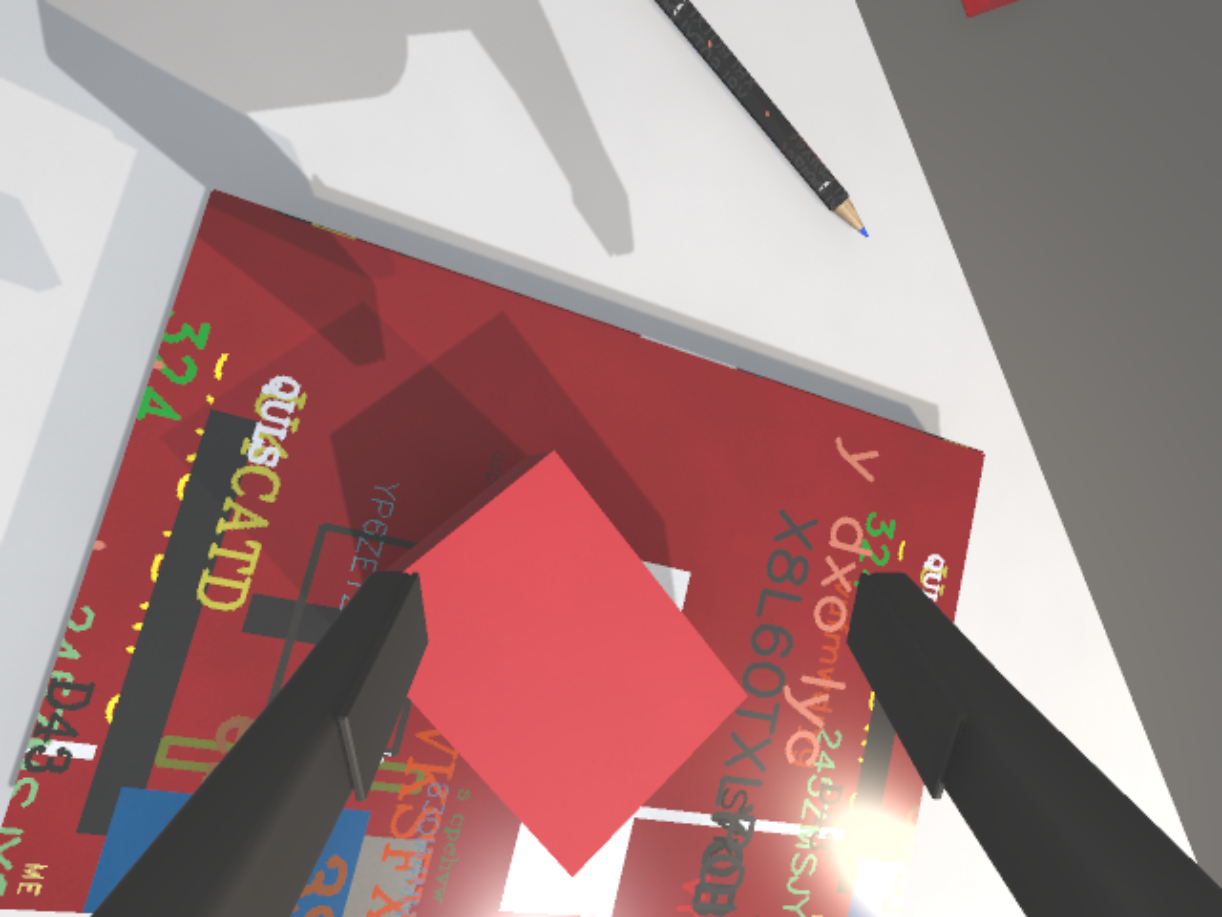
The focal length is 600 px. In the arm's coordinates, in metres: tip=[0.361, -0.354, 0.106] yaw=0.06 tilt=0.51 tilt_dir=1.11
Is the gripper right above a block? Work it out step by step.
Block: pixel (558, 660)
Where the gripper would land: (592, 577)
Gap right in the picture ≈ -0.007 m
Gap up in the picture ≈ -0.017 m
Picture right, in the arm's axes = (cos(yaw), sin(yaw)) = (cos(0.06), sin(0.06)) = (0.998, 0.060)
Picture up, in the arm's axes = (-sin(yaw), cos(yaw)) = (-0.060, 0.998)
Move = gap right × picture right + gap up × picture up = -0.007 × (0.998, 0.060) + (-0.017) × (-0.060, 0.998) = (-0.006, -0.017) m
New position = tip + move = (0.361, -0.354) + (-0.006, -0.017) = (0.355, -0.371) m
Distance to move = √((-0.006)² + (-0.017)²) = 0.018 m
Lined up (within 0.02 m)? 0.018 < 0.02, so yes
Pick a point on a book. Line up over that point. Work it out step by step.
Book: pixel (367, 451)
Where the gripper would land: (592, 577)
Gap right in the picture ≈ -0.047 m
Gap up in the picture ≈ 0.027 m
Picture right, in the arm's axes = (cos(yaw), sin(yaw)) = (cos(0.06), sin(0.06)) = (0.998, 0.060)
Picture up, in the arm's axes = (-sin(yaw), cos(yaw)) = (-0.060, 0.998)
Move = gap right × picture right + gap up × picture up = -0.047 × (0.998, 0.060) + 0.027 × (-0.060, 0.998) = (-0.049, 0.024) m
New position = tip + move = (0.361, -0.354) + (-0.049, 0.024) = (0.312, -0.330) m
Distance to move = √((-0.049)² + 0.024²) = 0.055 m
Lined up to begin with (within 0.02 m)? 0.055 ≥ 0.02, so no
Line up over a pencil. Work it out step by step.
Pencil: pixel (760, 107)
Where the gripper would land: (592, 577)
Gap right in the picture ≈ 0.070 m
Gap up in the picture ≈ 0.141 m
Picture right, in the arm's axes = (cos(yaw), sin(yaw)) = (cos(0.06), sin(0.06)) = (0.998, 0.060)
Picture up, in the arm's axes = (-sin(yaw), cos(yaw)) = (-0.060, 0.998)
Move = gap right × picture right + gap up × picture up = 0.070 × (0.998, 0.060) + 0.141 × (-0.060, 0.998) = (0.061, 0.145) m
New position = tip + move = (0.361, -0.354) + (0.061, 0.145) = (0.422, -0.209) m
Distance to move = √(0.061² + 0.145²) = 0.157 m
Lined up to begin with (within 0.02 m)? 0.157 ≥ 0.02, so no
